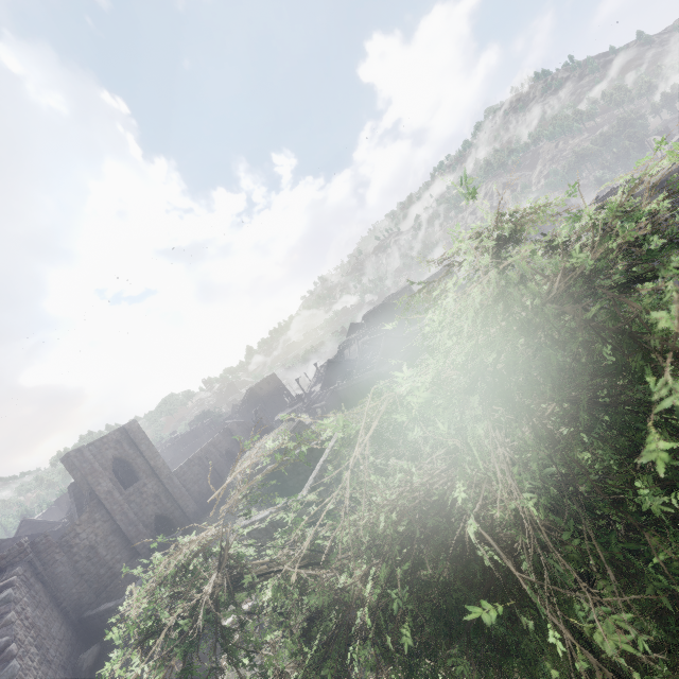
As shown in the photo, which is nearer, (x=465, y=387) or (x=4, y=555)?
(x=465, y=387)

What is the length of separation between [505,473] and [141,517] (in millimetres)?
34039

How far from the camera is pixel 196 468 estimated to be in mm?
33781

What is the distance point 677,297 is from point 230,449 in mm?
41703

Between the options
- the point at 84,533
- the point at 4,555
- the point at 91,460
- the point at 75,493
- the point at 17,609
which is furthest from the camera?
the point at 75,493

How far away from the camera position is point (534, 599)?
1.03 metres

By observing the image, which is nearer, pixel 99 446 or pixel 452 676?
pixel 452 676

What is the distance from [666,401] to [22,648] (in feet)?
84.5

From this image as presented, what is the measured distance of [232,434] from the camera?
39.4 metres

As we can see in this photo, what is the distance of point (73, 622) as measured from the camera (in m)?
21.0

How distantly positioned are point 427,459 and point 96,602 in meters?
31.2

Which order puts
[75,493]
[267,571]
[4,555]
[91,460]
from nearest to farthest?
[267,571], [4,555], [91,460], [75,493]

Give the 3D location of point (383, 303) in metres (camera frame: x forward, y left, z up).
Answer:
(72.12, -9.35, 7.55)

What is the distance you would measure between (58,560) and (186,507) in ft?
31.3

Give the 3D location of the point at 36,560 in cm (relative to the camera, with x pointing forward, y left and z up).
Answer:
(2117, 1889, -1379)

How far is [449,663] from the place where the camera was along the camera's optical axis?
1707 millimetres

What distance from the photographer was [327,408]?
51188mm

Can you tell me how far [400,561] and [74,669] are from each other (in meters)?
27.2

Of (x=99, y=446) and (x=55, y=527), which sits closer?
(x=99, y=446)

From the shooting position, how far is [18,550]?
20.7 metres

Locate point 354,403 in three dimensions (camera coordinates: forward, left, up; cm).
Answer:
(4566, -207, -863)

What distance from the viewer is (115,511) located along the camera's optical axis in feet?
85.3

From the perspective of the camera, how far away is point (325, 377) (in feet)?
172
